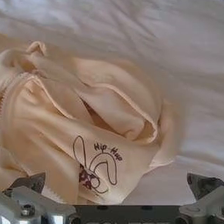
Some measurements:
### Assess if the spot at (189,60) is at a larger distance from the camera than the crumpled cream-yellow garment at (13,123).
yes

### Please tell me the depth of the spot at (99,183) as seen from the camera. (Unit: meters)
0.265 meters

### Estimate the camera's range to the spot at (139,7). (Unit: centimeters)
74.1 centimeters

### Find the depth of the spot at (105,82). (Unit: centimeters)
34.6 centimeters

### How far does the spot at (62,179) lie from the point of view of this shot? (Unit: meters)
0.263 meters

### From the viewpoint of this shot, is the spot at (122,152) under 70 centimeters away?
yes

